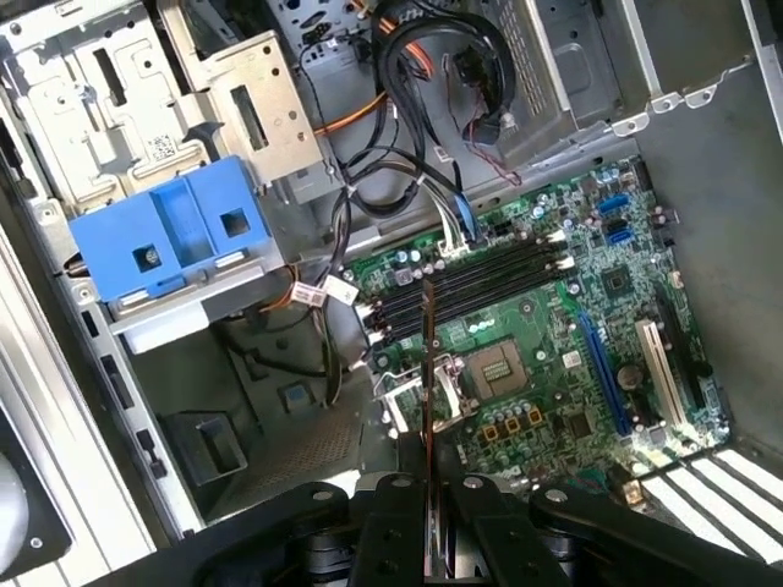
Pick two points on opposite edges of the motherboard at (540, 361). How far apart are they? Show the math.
Real span ≈ 25.1 cm
Edge pixels: (384, 417), (688, 308)
Span in pixels = √((688 - 384)² + (417 - 308)²) = 323 px
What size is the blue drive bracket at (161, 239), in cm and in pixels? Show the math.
Real span ≈ 8.2 cm
Edge pixels: (89, 269), (254, 202)
Span in pixels = √((254 - 89)² + (269 - 202)²) = 178 px
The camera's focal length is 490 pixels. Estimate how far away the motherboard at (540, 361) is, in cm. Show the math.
Depth = focal length · real span / span in pixels = 490 · 25.1 / 323 = 38.1 cm
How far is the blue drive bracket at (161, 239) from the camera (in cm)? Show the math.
Depth = focal length · real span / span in pixels = 490 · 8.2 / 178 = 22.6 cm
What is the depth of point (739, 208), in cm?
28.9
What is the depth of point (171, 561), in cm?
8.2
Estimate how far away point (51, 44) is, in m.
0.211
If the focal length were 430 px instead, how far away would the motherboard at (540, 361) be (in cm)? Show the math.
Depth = focal length · real span / span in pixels = 430 · 25.1 / 323 = 33.4 cm
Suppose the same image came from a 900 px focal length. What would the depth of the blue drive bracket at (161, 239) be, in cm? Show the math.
Depth = focal length · real span / span in pixels = 900 · 8.2 / 178 = 41.5 cm
